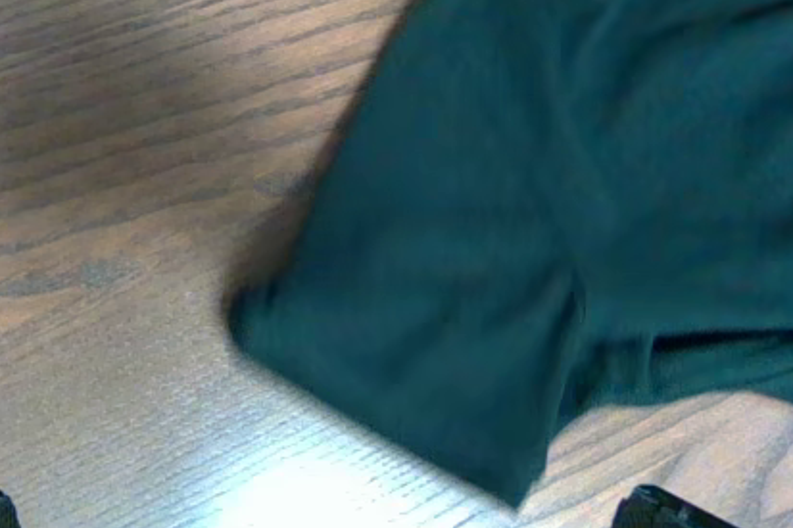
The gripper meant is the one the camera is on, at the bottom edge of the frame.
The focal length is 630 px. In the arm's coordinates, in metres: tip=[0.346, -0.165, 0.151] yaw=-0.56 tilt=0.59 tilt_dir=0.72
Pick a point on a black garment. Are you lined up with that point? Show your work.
Black garment: pixel (619, 221)
Spot straight below the gripper: (241, 424)
Error right in the picture ≈ 0.171 m
Error up in the picture ≈ 0.091 m
Picture right, in the arm's axes = (cos(yaw), sin(yaw)) = (cos(-0.56), sin(-0.56)) = (0.847, -0.531)
Picture up, in the arm's axes = (-sin(yaw), cos(yaw)) = (0.531, 0.847)
Move = error right × picture right + error up × picture up = 0.171 × (0.847, -0.531) + 0.091 × (0.531, 0.847) = (0.193, -0.014) m
Goal = tip + move = (0.346, -0.165) + (0.193, -0.014) = (0.539, -0.179) m
Distance to move = √(0.193² + (-0.014)²) = 0.194 m
Lined up (within 0.02 m)? 0.194 ≥ 0.02, so no
